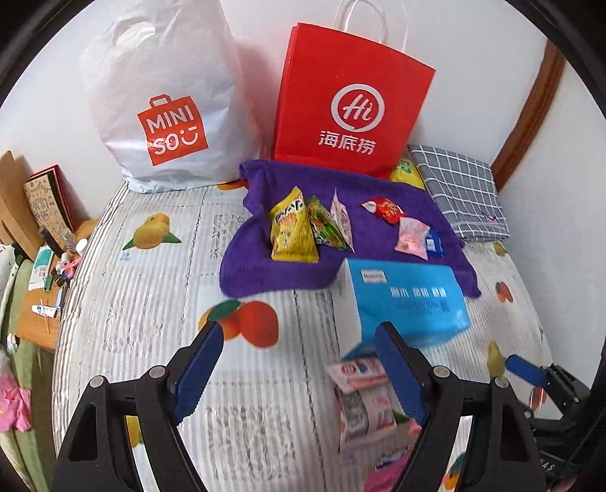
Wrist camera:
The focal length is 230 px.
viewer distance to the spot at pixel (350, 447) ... 16 cm
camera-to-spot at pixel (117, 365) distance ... 17 cm
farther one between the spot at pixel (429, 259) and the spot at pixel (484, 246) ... the spot at pixel (484, 246)
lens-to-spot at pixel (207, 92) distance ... 21 cm
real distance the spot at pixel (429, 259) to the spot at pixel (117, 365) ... 44 cm
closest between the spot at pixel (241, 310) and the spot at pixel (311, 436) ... the spot at pixel (311, 436)
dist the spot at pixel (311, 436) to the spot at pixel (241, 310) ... 15 cm
